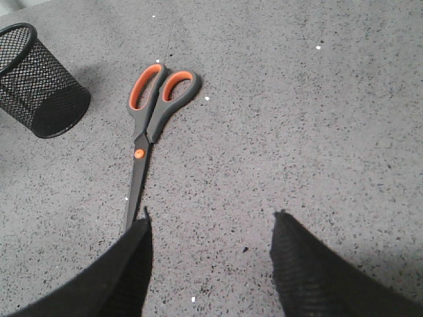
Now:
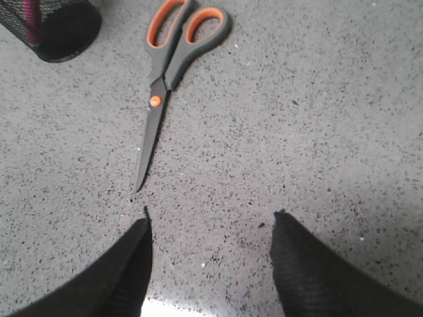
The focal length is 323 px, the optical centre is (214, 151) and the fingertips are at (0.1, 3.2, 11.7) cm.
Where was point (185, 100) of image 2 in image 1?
[166, 149]
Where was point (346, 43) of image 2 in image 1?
[299, 81]
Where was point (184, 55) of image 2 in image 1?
[162, 111]
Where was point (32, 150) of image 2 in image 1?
[29, 216]
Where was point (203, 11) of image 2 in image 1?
[175, 75]
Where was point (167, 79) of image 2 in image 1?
[148, 134]
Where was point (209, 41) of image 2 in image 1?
[183, 97]
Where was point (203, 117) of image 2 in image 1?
[183, 161]
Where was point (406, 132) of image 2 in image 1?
[363, 144]
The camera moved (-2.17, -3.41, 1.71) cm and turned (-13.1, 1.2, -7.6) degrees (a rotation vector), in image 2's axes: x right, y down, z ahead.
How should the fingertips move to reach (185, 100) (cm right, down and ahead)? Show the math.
Same point in image 1: (166, 149)
Lens distortion: small
Corrected for the turn = (166, 149) rotated by (13.1, -1.2, 7.6) degrees = (163, 67)
Disparity in y = 67 − 100 = -33 px
Pixels from centre = 67 − 151 = -84 px
Depth = (focal length × move down − pixels from centre × move ahead) ÷ disparity = (323 × (-3.41) − (-84) × 1.71) ÷ (-33) = (-1101.43 − (-143.64)) ÷ (-33) = -957.79 ÷ (-33) = 29.0 cm
Right of the camera = (x − centre x) × depth ÷ focal length = (185 − 214) × 29.0 ÷ 323 = -2.6 cm
Down from the camera = (y − centre y) × depth ÷ focal length = (100 − 151) × 29.0 ÷ 323 = -4.6 cm
From the fingertips = (right, down, depth) − fingertips = (-2.6, -4.6, 29.0) − (0.1, 3.2, 11.7) = (-2.7, -7.8, 17.3) cm
If I closed now, would that point be between the fingertips? no
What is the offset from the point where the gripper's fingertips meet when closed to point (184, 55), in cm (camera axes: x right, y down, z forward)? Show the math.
Same point in image 1: (162, 111)
Lens distortion: small
Corrected for the turn = (162, 111) rotated by (13.1, -1.2, 7.6) degrees = (163, 25)
Disparity in y = 25 − 55 = -30 px
Pixels from centre = 25 − 151 = -126 px
Depth = (focal length × move down − pixels from centre × move ahead) ÷ disparity = (323 × (-3.41) − (-126) × 1.71) ÷ (-30) = (-1101.43 − (-215.46)) ÷ (-30) = -885.97 ÷ (-30) = 29.5 cm
Right of the camera = (x − centre x) × depth ÷ focal length = (184 − 214) × 29.5 ÷ 323 = -2.7 cm
Down from the camera = (y − centre y) × depth ÷ focal length = (55 − 151) × 29.5 ÷ 323 = -8.8 cm
From the fingertips = (right, down, depth) − fingertips = (-2.7, -8.8, 29.5) − (0.1, 3.2, 11.7) = (-2.8, -12.0, 17.8) cm
If I closed now, would that point be between the fingertips? no
